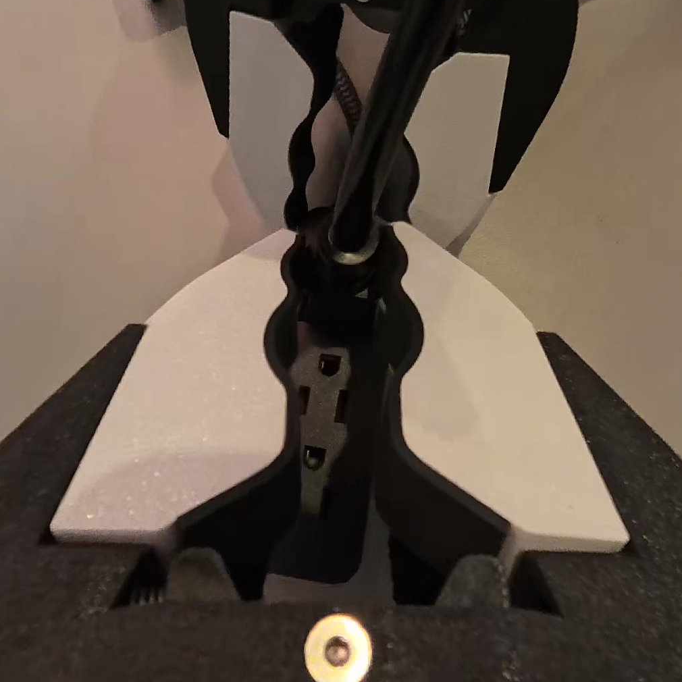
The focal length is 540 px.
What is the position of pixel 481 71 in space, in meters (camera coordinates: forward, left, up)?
(0.130, -0.036, 0.069)

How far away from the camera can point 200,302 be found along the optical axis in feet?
0.328

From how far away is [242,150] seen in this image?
0.168 m

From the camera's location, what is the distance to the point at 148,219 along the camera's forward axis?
21.9 cm

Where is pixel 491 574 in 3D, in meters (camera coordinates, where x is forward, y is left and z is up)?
(0.062, -0.016, -0.024)

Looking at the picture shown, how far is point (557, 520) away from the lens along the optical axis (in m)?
0.068

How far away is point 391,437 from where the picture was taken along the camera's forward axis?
0.255 feet

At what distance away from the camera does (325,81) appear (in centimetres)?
14.6

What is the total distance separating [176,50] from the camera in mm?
230

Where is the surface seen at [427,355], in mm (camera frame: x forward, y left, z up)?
(90, -14, -2)

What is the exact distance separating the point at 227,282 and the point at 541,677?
0.255 feet

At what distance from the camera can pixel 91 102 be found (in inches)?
9.01

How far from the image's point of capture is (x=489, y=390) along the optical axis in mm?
84
